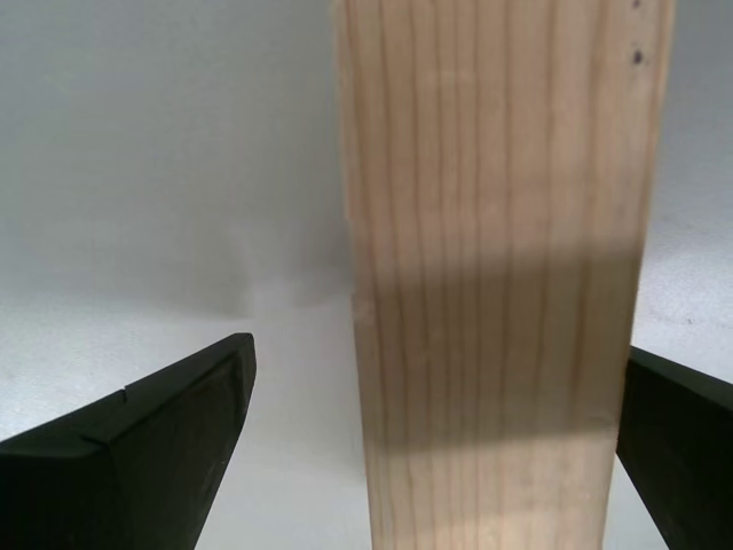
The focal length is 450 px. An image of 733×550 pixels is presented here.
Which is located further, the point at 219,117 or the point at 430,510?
the point at 219,117

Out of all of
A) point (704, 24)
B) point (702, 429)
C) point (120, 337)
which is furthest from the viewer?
point (120, 337)

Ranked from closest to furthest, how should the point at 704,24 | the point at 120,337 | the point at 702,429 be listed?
the point at 702,429 < the point at 704,24 < the point at 120,337

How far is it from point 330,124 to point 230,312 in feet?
0.186

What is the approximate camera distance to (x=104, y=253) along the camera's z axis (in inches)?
4.67

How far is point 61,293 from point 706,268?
175 millimetres

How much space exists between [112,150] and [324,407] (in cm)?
8.9

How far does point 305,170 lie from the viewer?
4.41 inches

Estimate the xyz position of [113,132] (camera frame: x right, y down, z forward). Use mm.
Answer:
(-64, -37, 109)

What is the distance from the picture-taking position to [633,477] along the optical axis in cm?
8.8

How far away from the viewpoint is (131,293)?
12.2 centimetres

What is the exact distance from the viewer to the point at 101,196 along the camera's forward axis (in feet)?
0.374

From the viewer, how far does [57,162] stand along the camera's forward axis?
112mm

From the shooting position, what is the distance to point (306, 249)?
0.118m

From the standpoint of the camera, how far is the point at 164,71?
10.5 cm

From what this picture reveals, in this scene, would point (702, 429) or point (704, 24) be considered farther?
point (704, 24)

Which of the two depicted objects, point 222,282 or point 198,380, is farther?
point 222,282

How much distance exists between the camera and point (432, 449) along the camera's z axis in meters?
0.073

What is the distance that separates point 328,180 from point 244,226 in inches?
0.98

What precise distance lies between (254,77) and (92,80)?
39mm

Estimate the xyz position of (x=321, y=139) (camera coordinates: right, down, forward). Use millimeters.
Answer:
(-13, -35, 110)

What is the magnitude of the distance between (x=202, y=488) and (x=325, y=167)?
75 millimetres

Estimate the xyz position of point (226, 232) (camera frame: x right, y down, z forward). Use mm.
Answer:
(-39, -13, 117)
